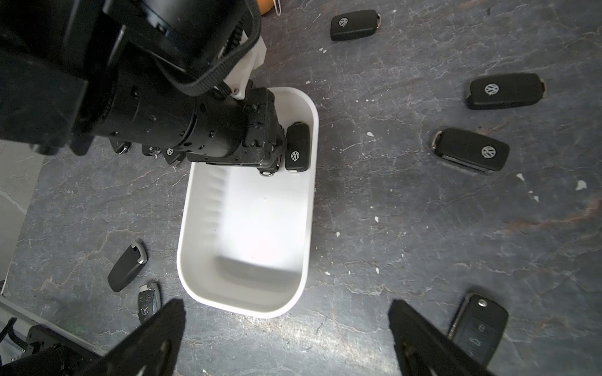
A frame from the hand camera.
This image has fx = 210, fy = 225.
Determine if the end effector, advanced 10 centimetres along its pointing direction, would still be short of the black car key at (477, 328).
Nope
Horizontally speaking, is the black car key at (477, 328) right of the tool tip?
Yep
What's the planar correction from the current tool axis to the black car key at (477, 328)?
18.2 centimetres right, 11.7 centimetres down
